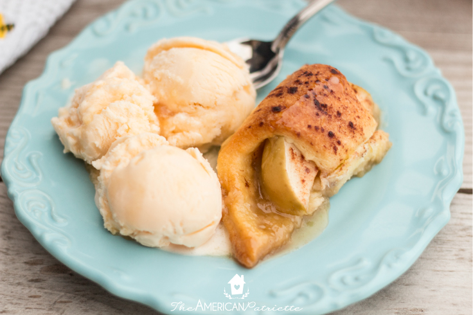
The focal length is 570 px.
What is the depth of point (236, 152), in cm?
25.9
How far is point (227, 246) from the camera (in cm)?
24.7
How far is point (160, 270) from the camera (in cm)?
23.4
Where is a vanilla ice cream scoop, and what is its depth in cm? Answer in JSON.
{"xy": [159, 192], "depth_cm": 23.5}
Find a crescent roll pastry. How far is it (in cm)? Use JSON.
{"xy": [294, 157], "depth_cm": 25.4}
